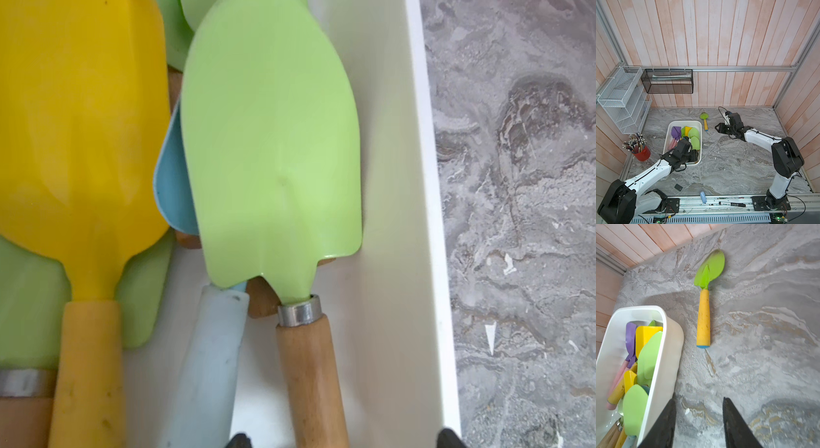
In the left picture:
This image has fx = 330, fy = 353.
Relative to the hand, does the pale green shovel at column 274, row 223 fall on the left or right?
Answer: left
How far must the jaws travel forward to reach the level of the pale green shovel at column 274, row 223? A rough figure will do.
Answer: 0.06 m
